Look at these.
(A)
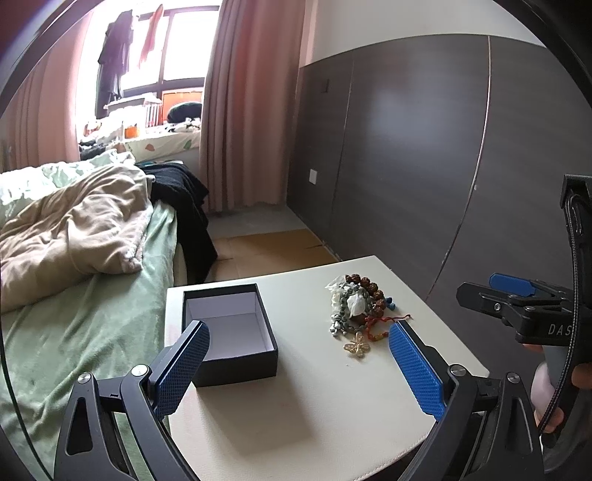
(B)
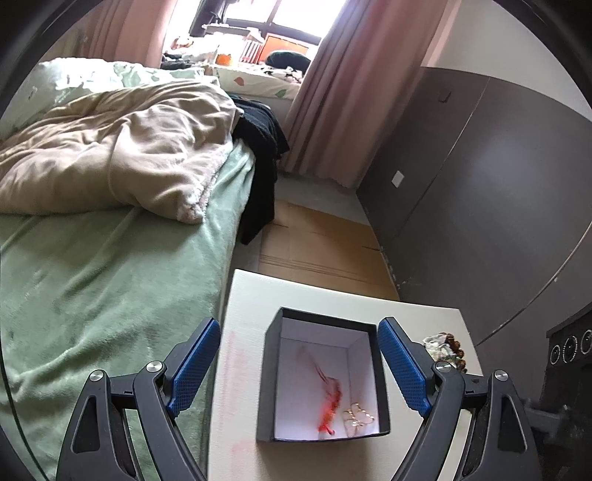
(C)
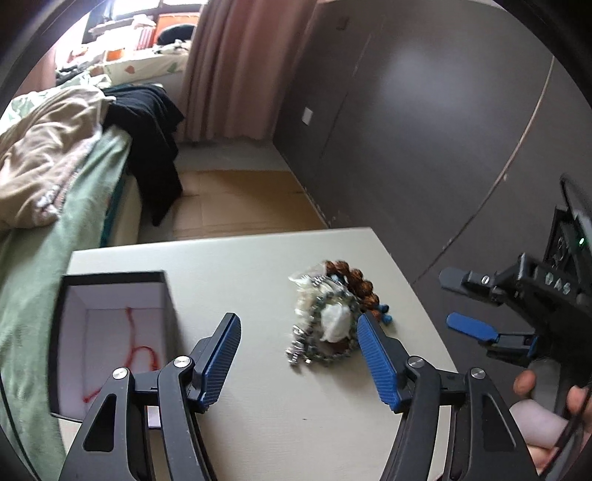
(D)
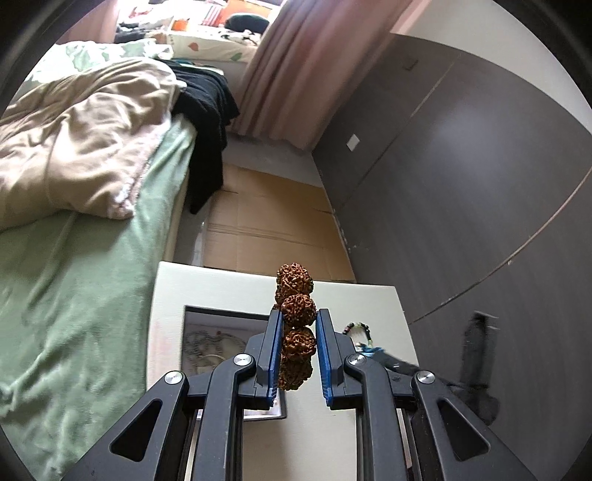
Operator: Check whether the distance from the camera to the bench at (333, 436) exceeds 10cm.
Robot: Yes.
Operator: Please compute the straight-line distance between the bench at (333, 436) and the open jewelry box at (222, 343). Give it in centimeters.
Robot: 19.2cm.
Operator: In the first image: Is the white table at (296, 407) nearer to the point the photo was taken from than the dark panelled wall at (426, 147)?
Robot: Yes.
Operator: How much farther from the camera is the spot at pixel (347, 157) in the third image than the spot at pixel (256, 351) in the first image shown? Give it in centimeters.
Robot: 58.3cm.
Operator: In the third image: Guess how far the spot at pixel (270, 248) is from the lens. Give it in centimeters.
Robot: 27.0cm.
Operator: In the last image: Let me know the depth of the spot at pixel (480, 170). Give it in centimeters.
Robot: 52.5cm.
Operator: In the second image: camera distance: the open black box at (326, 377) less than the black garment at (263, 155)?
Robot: Yes.
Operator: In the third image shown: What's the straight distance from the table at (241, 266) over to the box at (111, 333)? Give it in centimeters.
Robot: 15.4cm.
